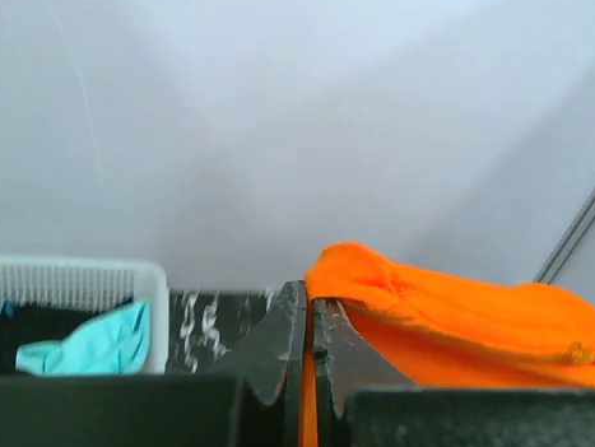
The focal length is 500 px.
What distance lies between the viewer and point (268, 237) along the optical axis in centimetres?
91.4

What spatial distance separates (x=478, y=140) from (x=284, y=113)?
1.183 ft

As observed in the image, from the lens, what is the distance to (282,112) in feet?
2.513

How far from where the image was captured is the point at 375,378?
0.079m

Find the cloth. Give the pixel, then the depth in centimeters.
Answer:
(482, 326), 15.7 centimeters

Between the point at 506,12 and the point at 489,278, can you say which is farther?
the point at 489,278

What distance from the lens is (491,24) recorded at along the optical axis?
2.456ft

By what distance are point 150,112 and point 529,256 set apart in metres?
0.867

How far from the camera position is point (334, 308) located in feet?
0.398

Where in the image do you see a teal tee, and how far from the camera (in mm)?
(88,341), 739 mm

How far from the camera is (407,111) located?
0.812m

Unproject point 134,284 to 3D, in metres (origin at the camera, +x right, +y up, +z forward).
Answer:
(-0.271, -0.102, 0.835)

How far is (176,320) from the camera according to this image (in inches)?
35.14

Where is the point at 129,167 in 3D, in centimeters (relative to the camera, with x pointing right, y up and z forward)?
(-25.6, 8.5, 77.1)

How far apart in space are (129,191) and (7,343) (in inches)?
11.07

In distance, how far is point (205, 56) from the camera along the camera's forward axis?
69.2 cm

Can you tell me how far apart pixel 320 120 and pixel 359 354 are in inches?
28.46

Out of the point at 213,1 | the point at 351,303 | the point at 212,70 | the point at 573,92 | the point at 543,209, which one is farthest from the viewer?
the point at 543,209

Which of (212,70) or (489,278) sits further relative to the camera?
(489,278)
